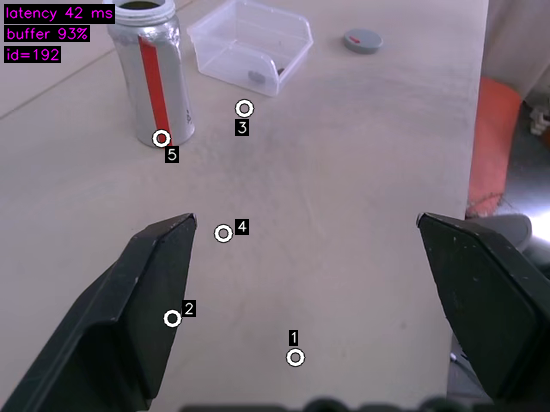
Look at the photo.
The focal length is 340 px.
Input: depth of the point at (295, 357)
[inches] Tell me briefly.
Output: Roughly 7.2 inches from the viewpoint.
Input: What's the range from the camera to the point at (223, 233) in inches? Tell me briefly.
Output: Depth: 9.2 inches.
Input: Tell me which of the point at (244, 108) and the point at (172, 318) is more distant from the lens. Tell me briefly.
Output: The point at (244, 108), by depth.
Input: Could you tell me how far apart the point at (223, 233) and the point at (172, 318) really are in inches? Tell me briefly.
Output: About 6.2 inches, straight-line.
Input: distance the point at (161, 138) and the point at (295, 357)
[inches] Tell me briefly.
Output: About 7.7 inches.
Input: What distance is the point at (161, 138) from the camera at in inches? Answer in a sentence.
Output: It's about 10.7 inches away.
